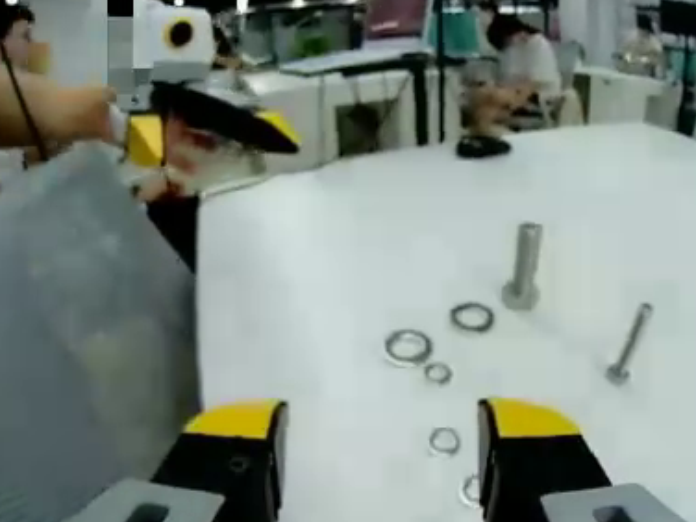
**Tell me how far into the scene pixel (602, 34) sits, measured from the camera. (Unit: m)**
Approximately 3.315 metres.

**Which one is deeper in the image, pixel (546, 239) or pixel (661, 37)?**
Pixel (661, 37).

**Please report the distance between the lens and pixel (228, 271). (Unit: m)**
Approximately 0.375 metres.

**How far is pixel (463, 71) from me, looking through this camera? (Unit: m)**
Approximately 2.047 metres.

